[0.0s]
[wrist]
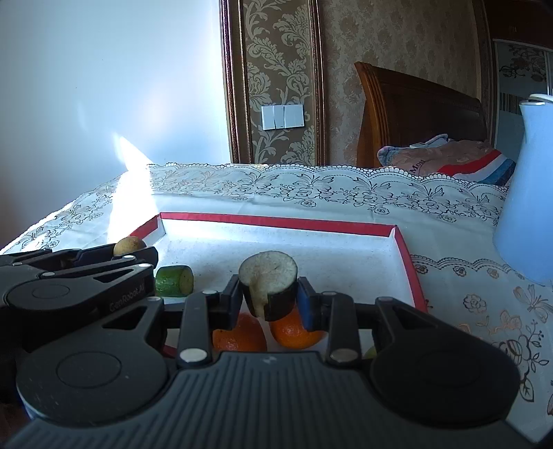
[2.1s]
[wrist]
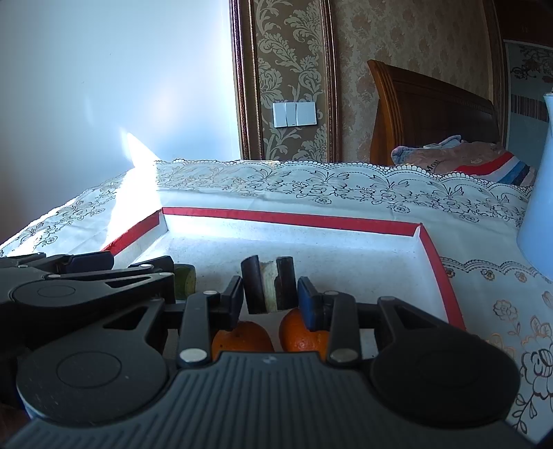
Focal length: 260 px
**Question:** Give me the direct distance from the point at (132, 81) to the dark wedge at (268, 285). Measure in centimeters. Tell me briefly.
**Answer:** ~86.9cm

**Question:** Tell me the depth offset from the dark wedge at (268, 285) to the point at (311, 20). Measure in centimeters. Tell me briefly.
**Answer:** 61.8cm more distance.

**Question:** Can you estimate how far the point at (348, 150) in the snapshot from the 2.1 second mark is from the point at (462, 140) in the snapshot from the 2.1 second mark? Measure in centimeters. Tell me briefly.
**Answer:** Somewhere around 90.9cm.

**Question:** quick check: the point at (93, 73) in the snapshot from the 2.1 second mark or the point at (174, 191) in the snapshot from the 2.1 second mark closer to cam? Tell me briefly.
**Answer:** The point at (174, 191) in the snapshot from the 2.1 second mark is closer.

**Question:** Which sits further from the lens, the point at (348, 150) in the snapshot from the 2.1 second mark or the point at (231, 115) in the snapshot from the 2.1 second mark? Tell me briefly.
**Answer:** The point at (348, 150) in the snapshot from the 2.1 second mark lies farther out.

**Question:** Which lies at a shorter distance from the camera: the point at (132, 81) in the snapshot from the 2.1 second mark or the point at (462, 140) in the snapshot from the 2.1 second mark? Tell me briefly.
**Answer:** Closer: the point at (132, 81) in the snapshot from the 2.1 second mark

